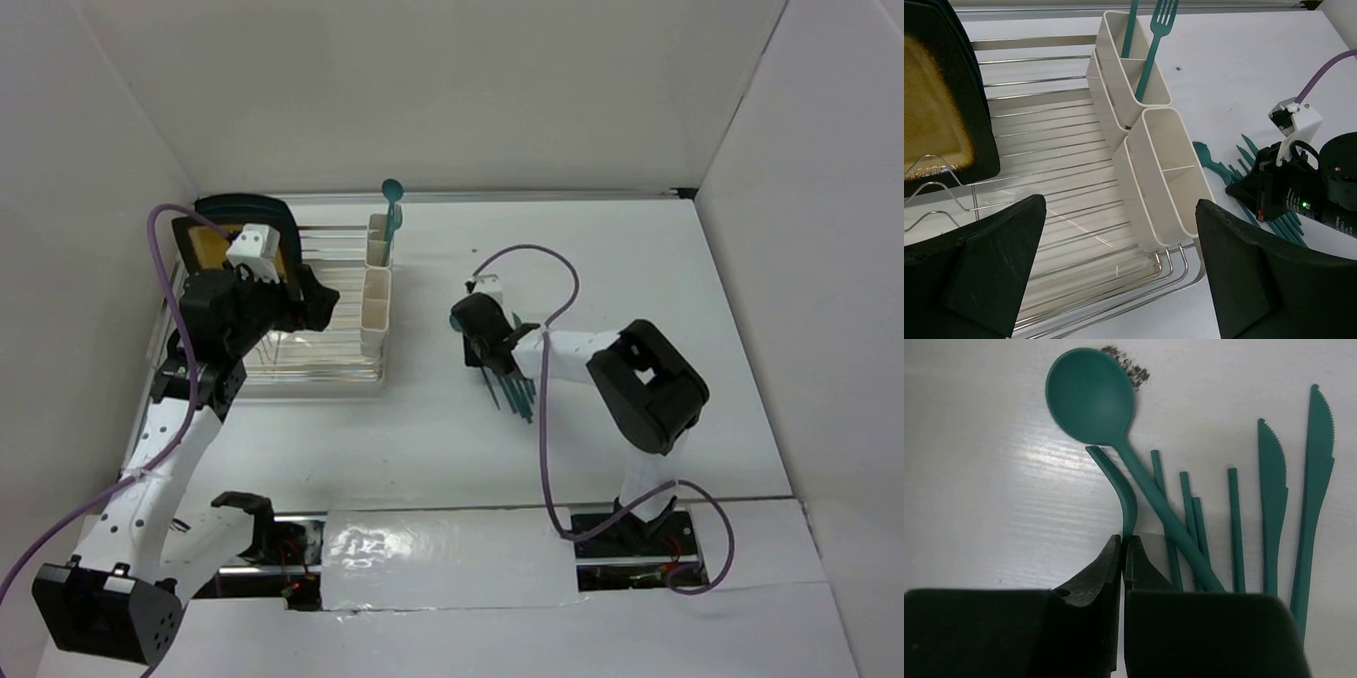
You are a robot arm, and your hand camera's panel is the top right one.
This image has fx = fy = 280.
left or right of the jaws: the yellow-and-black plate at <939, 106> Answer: left
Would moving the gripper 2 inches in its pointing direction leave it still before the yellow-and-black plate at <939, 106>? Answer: yes
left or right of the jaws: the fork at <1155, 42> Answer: right
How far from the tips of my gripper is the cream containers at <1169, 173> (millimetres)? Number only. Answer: 124
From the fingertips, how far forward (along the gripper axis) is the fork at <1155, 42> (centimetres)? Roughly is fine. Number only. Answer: 21
